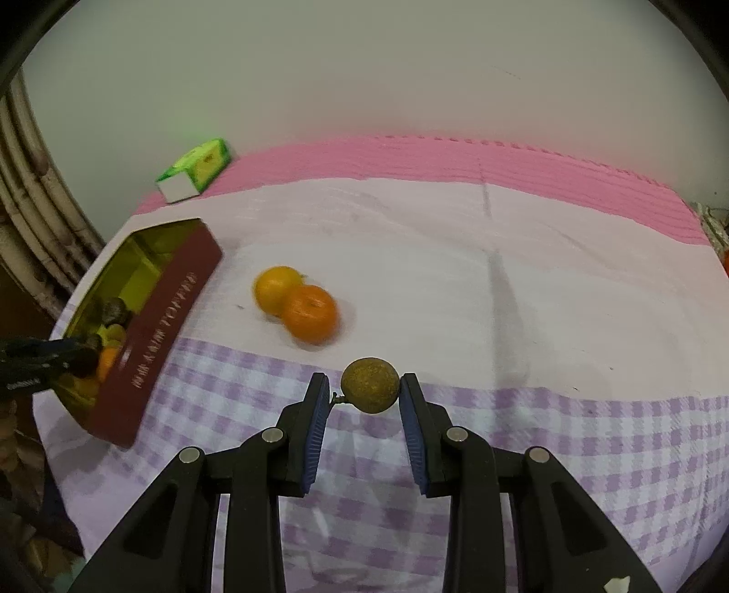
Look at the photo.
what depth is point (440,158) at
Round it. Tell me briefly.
It's about 33cm away.

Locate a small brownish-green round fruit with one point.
(370,386)

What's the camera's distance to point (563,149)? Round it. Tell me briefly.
That's 31cm.

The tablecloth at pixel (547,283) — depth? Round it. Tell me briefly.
19cm, roughly.

